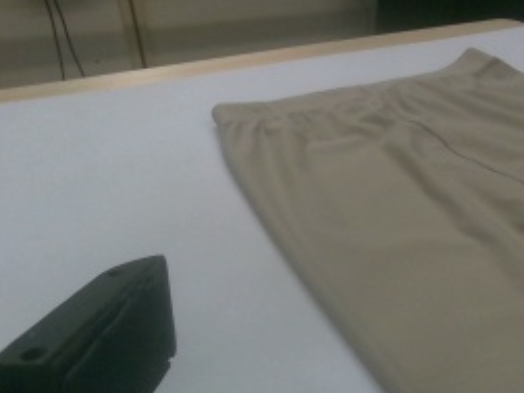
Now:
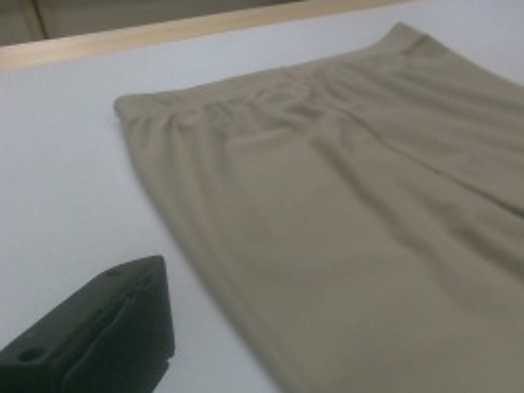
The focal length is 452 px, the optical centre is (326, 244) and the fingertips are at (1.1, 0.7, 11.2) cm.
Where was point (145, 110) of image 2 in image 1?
[237, 116]
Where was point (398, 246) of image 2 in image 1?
[463, 236]
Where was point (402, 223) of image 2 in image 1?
[467, 216]
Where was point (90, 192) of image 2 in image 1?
[189, 179]
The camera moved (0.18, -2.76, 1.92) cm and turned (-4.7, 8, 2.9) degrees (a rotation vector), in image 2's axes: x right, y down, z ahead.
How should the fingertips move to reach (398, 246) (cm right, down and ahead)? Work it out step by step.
In image 1: (463, 236)
Lens distortion: small
With the camera's turn undone = (463, 236) rotated by (4.7, -8, -2.9) degrees = (396, 194)
Shift in y = 194 - 246 = -52 px
Pixels from centre = 194 - 244 = -50 px
Depth = (focal length * move down - pixels from centre * move ahead) / shift = (452 * (-2.76) - (-50) * 1.92) / (-52) = (-1247.52 - (-96)) / (-52) = -1151.52 / (-52) = 22.1 cm
Right of the camera = (x - centre x) * depth / focal length = (398 - 326) * 22.1 / 452 = 3.5 cm
Down from the camera = (y - centre y) * depth / focal length = (246 - 244) * 22.1 / 452 = 0.1 cm
From the fingertips = (right, down, depth) - fingertips = (3.5, 0.1, 22.1) - (1.1, 0.7, 11.2) = (2.4, -0.6, 10.9) cm
Is that point where the fingertips would close? no
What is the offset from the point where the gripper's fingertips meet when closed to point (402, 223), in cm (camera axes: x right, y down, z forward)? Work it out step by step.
In image 1: (467, 216)
Lens distortion: small
With the camera's turn undone = (467, 216) rotated by (4.7, -8, -2.9) degrees = (399, 175)
Shift in y = 175 - 223 = -48 px
Pixels from centre = 175 - 244 = -69 px
Depth = (focal length * move down - pixels from centre * move ahead) / shift = (452 * (-2.76) - (-69) * 1.92) / (-48) = (-1247.52 - (-132.48)) / (-48) = -1115.04 / (-48) = 23.2 cm
Right of the camera = (x - centre x) * depth / focal length = (402 - 326) * 23.2 / 452 = 3.9 cm
Down from the camera = (y - centre y) * depth / focal length = (223 - 244) * 23.2 / 452 = -1.1 cm
From the fingertips = (right, down, depth) - fingertips = (3.9, -1.1, 23.2) - (1.1, 0.7, 11.2) = (2.8, -1.8, 12.0) cm
Is that point where the fingertips would close? no
